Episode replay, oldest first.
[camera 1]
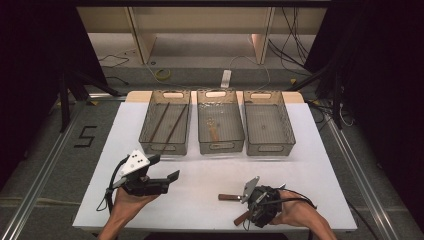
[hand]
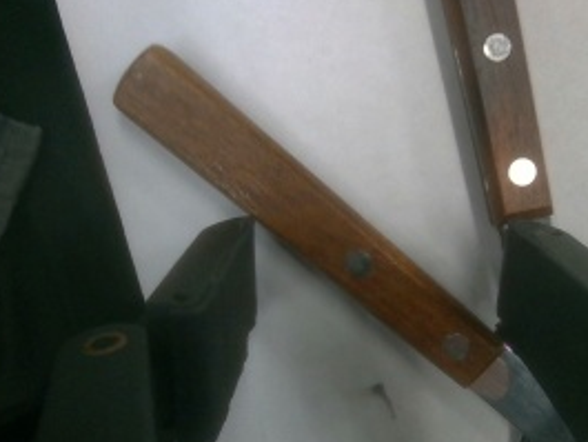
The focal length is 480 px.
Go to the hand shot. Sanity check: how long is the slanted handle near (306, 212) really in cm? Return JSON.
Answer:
{"estimate_cm": 10.1}
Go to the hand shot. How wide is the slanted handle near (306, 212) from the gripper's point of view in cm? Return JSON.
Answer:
{"estimate_cm": 1.5}
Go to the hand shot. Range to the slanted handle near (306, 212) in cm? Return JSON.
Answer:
{"estimate_cm": 10.4}
